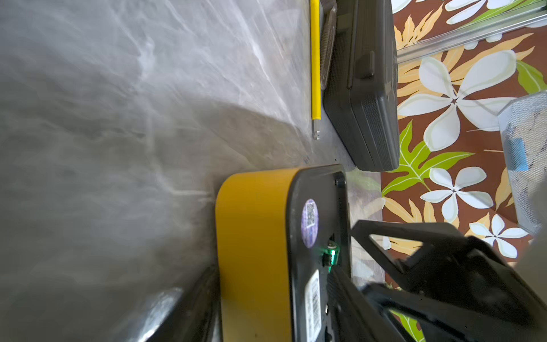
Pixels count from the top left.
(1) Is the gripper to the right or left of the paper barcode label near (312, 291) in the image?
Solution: Left
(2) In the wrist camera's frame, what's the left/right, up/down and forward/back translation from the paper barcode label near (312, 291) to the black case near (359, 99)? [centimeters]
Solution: Right: 7.2 cm / up: 12.2 cm / forward: 10.9 cm
